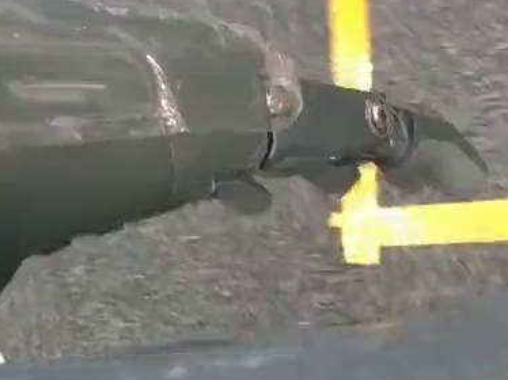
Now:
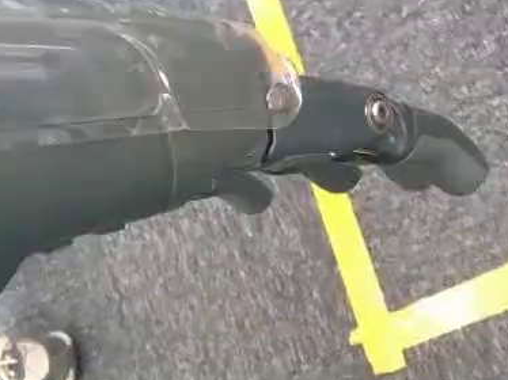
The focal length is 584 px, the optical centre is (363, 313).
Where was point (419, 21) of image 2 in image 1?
out of view
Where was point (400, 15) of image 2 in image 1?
out of view
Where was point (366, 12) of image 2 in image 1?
out of view
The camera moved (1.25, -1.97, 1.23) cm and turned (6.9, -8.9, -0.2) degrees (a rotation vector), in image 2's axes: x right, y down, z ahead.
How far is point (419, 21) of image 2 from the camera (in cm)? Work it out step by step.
Same point in image 1: out of view, so can't triangulate
Depth ≈ 40.3 cm
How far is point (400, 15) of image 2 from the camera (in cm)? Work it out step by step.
Same point in image 1: out of view, so can't triangulate
Depth ≈ 41.1 cm
